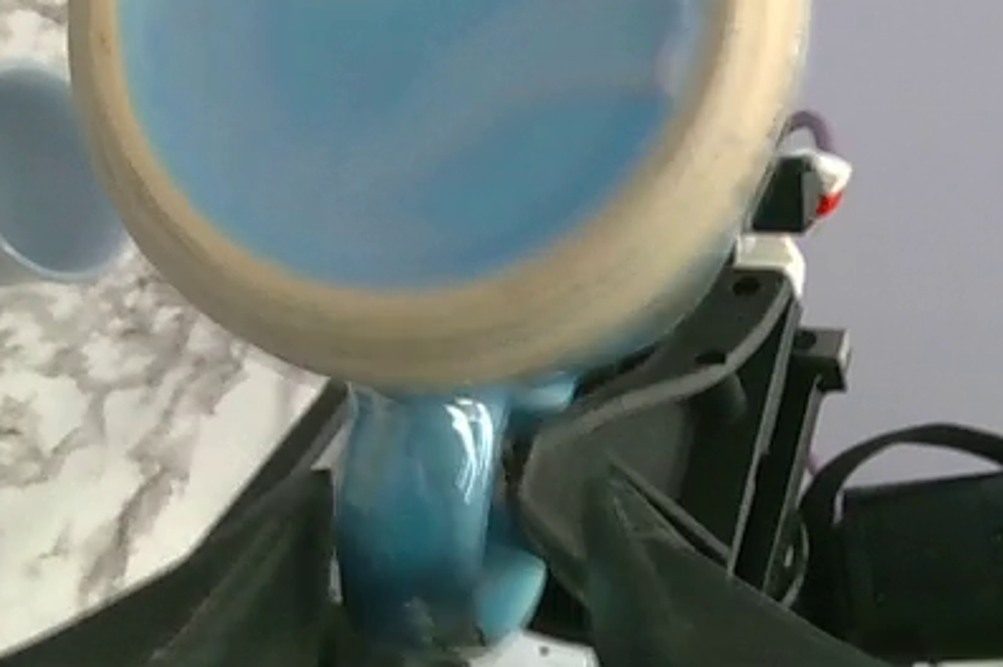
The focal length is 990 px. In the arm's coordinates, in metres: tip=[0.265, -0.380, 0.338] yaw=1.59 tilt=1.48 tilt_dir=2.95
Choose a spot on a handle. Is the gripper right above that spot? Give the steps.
Handle: pixel (423, 531)
Spot straight below the gripper: left of the image
Error right in the image ≈ -0.016 m (measured parallel to the ground, though from here the point appears right of the landing spot)
Error up in the image ≈ -0.012 m
Image right, in the arm's axes = (cos(yaw), sin(yaw)) = (cos(1.59), sin(1.59)) = (-0.019, 1.000)
Image up, in the arm's axes = (-sin(yaw), cos(yaw)) = (-1.000, -0.019)
Move = error right × image right + error up × image up = -0.016 × (-0.019, 1.000) + (-0.012) × (-1.000, -0.019) = (0.012, -0.016) m
New position = tip + move = (0.265, -0.380) + (0.012, -0.016) = (0.277, -0.396) m
Distance to move = √(0.012² + (-0.016)²) = 0.02000 m
Lined up (within 0.02 m)? 0.02000 ≥ 0.02, so no
